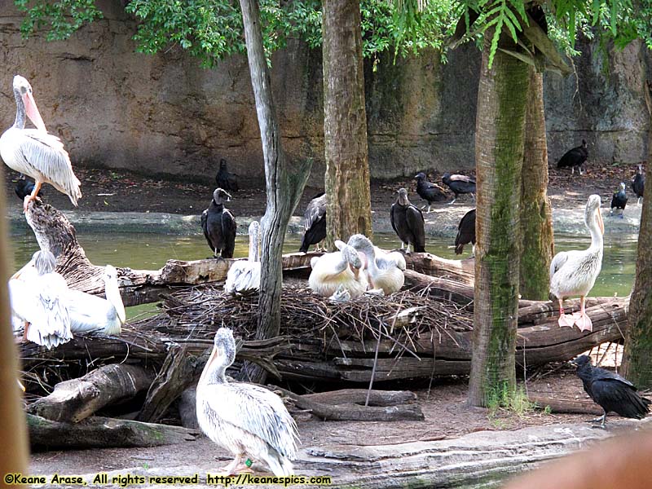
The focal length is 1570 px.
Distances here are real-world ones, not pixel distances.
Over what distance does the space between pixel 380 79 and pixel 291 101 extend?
206 cm

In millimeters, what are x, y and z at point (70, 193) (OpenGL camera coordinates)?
(-2278, 454, -14031)

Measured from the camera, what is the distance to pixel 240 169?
34.3m

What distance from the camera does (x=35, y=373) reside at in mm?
9727

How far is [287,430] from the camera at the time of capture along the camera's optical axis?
24.7ft

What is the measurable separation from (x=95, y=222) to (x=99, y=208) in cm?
255

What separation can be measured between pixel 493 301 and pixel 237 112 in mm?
24147

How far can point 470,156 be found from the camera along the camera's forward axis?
3544cm

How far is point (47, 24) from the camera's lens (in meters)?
32.7

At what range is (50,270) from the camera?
1012cm

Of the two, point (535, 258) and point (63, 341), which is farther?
point (535, 258)

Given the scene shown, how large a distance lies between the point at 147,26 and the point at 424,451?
2131cm

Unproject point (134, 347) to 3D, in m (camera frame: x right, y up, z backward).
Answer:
(-1.23, -0.66, -10.12)

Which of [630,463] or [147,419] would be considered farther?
[147,419]

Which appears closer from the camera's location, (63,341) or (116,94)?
(63,341)

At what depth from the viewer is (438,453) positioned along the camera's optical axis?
8.24m

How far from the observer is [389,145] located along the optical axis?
34.8 m

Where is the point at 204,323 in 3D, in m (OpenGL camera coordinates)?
(-0.89, -0.57, -11.45)

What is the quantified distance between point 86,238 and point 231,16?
465 cm

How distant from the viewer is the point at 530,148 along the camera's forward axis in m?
14.3

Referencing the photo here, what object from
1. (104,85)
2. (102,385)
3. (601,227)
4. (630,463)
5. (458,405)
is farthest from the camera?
(104,85)

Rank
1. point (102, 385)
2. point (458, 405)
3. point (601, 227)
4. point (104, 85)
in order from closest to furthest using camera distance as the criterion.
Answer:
point (102, 385), point (458, 405), point (601, 227), point (104, 85)

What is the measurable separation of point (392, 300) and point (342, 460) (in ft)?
15.3
